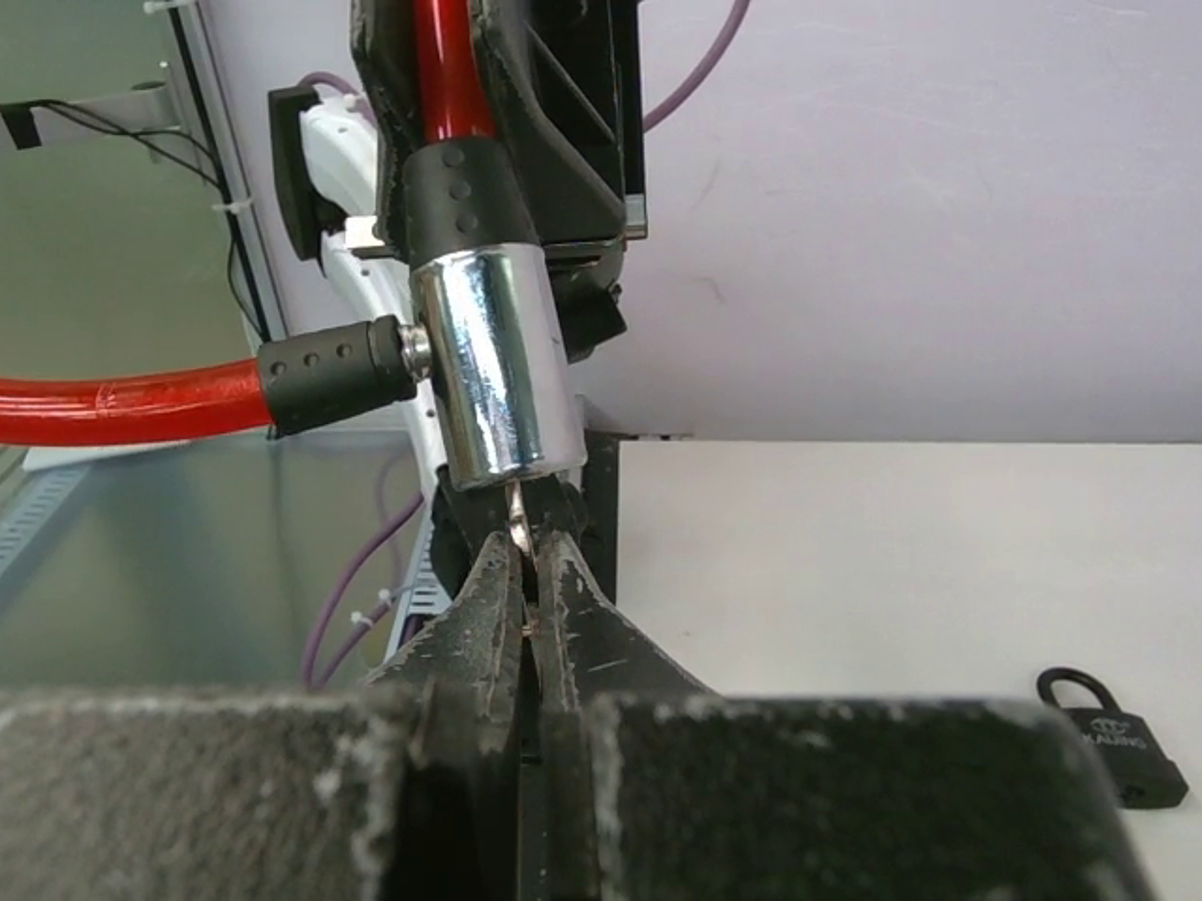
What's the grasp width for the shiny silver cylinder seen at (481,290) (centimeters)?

2 centimeters

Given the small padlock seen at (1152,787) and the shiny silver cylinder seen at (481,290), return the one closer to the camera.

the shiny silver cylinder

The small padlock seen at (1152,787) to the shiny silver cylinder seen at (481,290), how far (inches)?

19 inches

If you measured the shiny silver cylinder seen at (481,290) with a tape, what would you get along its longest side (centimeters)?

4 centimeters

